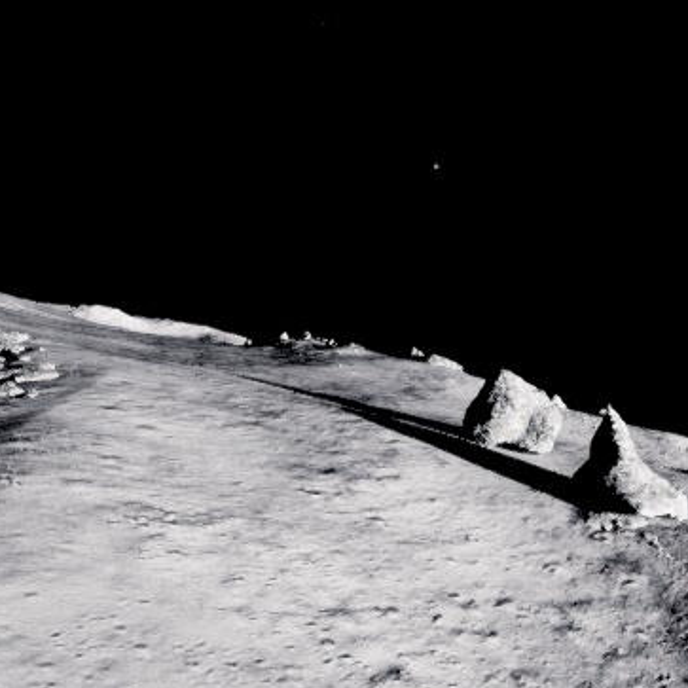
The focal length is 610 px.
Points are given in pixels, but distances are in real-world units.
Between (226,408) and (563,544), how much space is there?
21.8 m

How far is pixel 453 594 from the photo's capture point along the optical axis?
23.4 metres

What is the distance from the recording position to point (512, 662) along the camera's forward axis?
1987 cm

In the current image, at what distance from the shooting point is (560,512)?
3508cm

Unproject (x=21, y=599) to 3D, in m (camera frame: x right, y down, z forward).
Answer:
(-8.18, 6.60, 14.93)

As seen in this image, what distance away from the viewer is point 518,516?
1312 inches

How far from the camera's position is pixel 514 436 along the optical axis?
48513 millimetres

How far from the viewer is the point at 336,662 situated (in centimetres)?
1710

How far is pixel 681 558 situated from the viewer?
3174cm

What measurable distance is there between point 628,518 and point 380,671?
24.1m

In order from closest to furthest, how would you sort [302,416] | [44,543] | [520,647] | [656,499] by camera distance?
[44,543] → [520,647] → [656,499] → [302,416]

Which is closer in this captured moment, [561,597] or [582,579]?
[561,597]

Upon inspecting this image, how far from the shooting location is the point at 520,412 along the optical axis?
160 feet

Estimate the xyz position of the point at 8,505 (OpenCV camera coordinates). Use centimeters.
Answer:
(-1088, 538, 1944)

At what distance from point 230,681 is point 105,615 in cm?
379

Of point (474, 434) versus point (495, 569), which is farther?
point (474, 434)

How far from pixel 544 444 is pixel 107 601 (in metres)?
39.1

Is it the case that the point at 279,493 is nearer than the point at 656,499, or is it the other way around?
the point at 279,493

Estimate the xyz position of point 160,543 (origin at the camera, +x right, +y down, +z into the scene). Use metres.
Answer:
(-6.24, 6.92, 20.12)

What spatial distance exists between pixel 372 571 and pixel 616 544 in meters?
16.6

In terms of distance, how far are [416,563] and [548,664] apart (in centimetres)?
661

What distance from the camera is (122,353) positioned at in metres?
56.4

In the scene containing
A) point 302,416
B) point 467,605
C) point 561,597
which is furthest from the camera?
point 302,416
